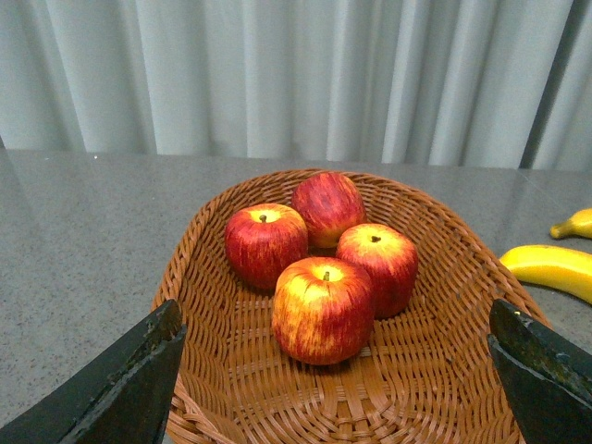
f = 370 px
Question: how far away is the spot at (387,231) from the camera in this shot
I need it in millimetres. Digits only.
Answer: 301

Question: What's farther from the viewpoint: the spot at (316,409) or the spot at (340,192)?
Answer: spot at (340,192)

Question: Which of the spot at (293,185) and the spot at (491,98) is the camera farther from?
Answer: spot at (491,98)

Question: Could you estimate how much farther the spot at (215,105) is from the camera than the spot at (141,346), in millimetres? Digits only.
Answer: 587

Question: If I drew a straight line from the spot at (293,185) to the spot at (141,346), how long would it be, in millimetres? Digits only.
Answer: 350

